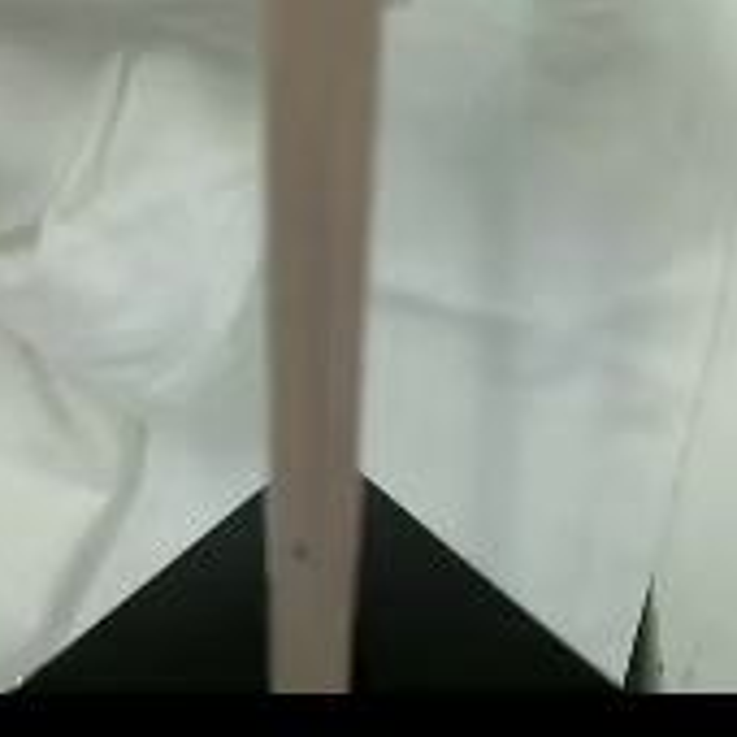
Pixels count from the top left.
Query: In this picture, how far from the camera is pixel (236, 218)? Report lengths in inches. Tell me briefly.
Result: Pixel (236, 218) is at a depth of 11.2 in.
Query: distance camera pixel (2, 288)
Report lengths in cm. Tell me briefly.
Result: From the lens, pixel (2, 288) is about 26.7 cm away.
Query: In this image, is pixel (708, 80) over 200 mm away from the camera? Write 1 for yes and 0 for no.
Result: 1
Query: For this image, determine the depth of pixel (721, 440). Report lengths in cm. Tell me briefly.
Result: From the lens, pixel (721, 440) is about 32.2 cm away.
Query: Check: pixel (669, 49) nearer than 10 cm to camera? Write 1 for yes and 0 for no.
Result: 0
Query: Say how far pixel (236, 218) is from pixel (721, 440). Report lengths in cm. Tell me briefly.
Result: Straight-line distance, pixel (236, 218) to pixel (721, 440): 15.9 cm.
